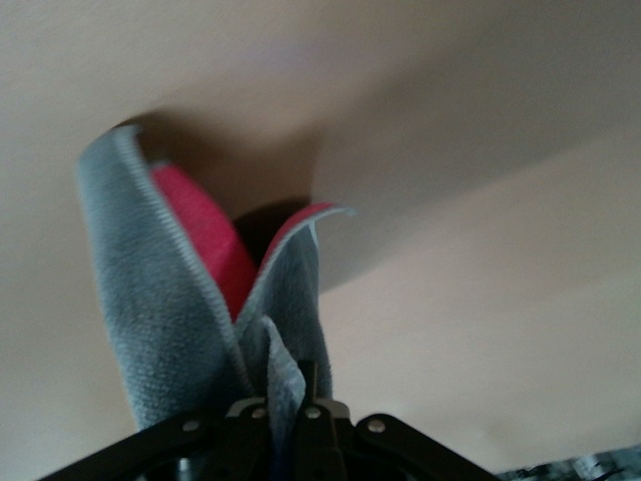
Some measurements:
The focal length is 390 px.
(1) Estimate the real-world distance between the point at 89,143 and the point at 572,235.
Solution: 295 millimetres.
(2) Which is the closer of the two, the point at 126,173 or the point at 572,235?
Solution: The point at 126,173.
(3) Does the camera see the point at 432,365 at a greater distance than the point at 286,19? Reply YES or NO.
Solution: YES.
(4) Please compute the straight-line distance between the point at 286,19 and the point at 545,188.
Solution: 173 millimetres.
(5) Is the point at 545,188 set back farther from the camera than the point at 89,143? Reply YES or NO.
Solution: YES.
